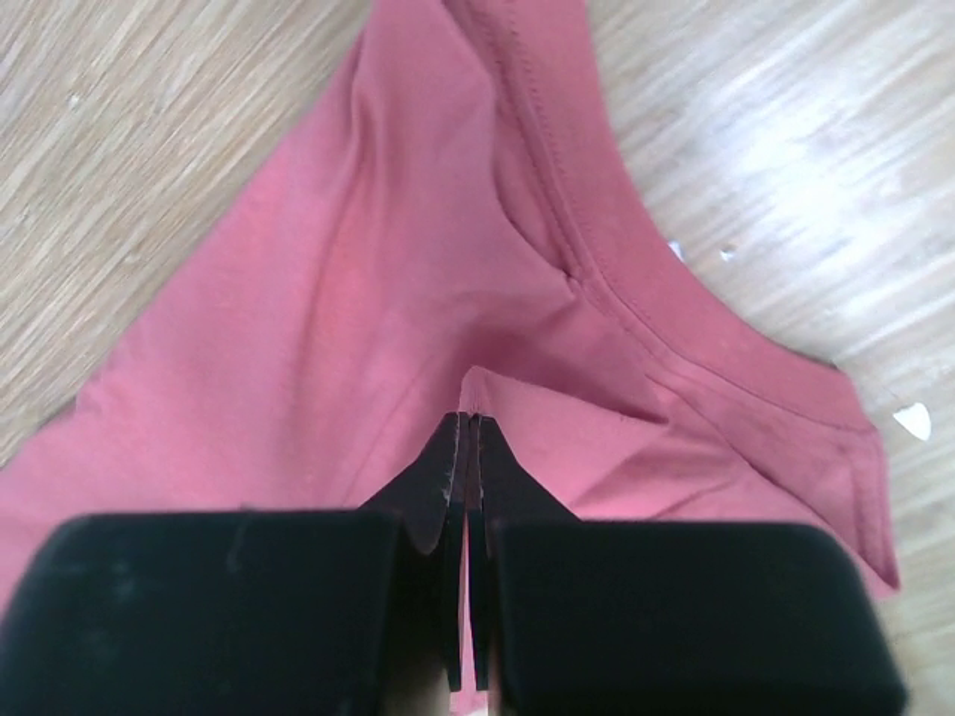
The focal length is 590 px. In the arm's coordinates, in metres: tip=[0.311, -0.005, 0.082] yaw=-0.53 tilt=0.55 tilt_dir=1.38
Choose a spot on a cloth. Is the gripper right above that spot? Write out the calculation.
Cloth: pixel (445, 246)
Where the gripper would land: (505, 351)
Offset right in the image ≈ -0.021 m
Offset up in the image ≈ 0.035 m
Image right, in the arm's axes = (cos(yaw), sin(yaw)) = (cos(-0.53), sin(-0.53)) = (0.863, -0.506)
Image up, in the arm's axes = (-sin(yaw), cos(yaw)) = (0.506, 0.863)
Move = offset right × image right + offset up × image up = -0.021 × (0.863, -0.506) + 0.035 × (0.506, 0.863) = (0.000, 0.041) m
Goal = tip + move = (0.311, -0.005) + (0.000, 0.041) = (0.311, 0.036) m
Distance to move = √(0.000² + 0.041²) = 0.041 m
Lined up (within 0.02 m)? 0.041 ≥ 0.02, so no
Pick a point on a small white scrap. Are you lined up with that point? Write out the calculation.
Small white scrap: pixel (913, 418)
Where the gripper would land: (505, 351)
Offset right in the image ≈ 0.140 m
Offset up in the image ≈ -0.020 m
Image right, in the arm's axes = (cos(yaw), sin(yaw)) = (cos(-0.53), sin(-0.53)) = (0.863, -0.506)
Image up, in the arm's axes = (-sin(yaw), cos(yaw)) = (0.506, 0.863)
Move = offset right × image right + offset up × image up = 0.140 × (0.863, -0.506) + (-0.020) × (0.506, 0.863) = (0.111, -0.088) m
Goal = tip + move = (0.311, -0.005) + (0.111, -0.088) = (0.422, -0.093) m
Distance to move = √(0.111² + (-0.088)²) = 0.142 m
Lined up (within 0.02 m)? 0.142 ≥ 0.02, so no
